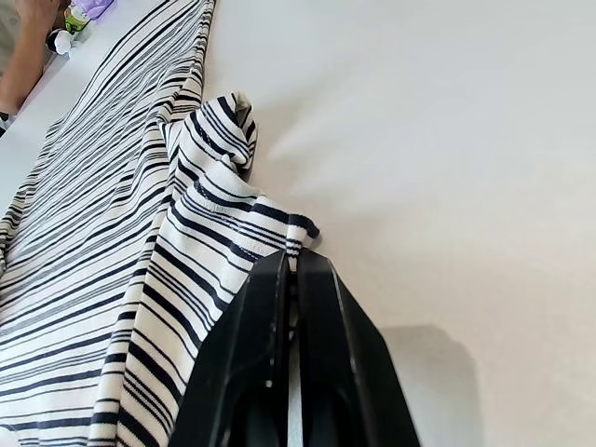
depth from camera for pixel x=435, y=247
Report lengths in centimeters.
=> In this image, the depth of pixel x=435, y=247 is roughly 8.8 centimeters.
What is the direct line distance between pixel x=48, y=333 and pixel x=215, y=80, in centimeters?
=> From pixel x=48, y=333 to pixel x=215, y=80 it is 19.5 centimeters.
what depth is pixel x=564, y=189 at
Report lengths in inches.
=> The range from the camera to pixel x=564, y=189 is 3.0 inches.
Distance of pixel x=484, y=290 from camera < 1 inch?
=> No.
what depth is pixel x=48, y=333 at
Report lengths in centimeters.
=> Looking through the camera, pixel x=48, y=333 is about 17.1 centimeters away.
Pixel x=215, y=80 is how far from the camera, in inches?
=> Measured from the camera, pixel x=215, y=80 is 7.8 inches away.
